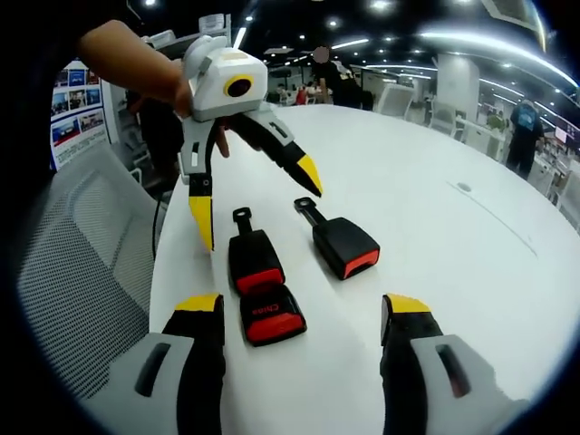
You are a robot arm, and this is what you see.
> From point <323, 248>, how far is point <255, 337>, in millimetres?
123 millimetres
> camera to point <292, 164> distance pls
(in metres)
0.19 metres
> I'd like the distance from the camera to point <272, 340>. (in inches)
5 inches
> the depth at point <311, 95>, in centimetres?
419 centimetres
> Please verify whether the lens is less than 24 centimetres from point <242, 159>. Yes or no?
No
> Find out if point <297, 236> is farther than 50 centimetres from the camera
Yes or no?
No
